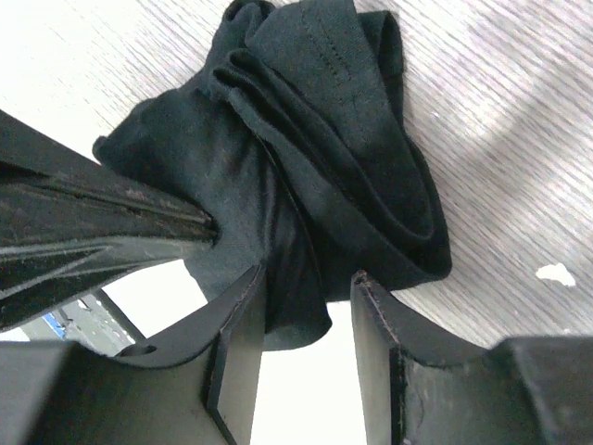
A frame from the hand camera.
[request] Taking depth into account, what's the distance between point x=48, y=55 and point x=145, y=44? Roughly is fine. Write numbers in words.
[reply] seven centimetres
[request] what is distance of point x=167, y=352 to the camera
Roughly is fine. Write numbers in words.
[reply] seven centimetres
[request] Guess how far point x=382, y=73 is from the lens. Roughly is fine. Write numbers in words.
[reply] thirteen centimetres
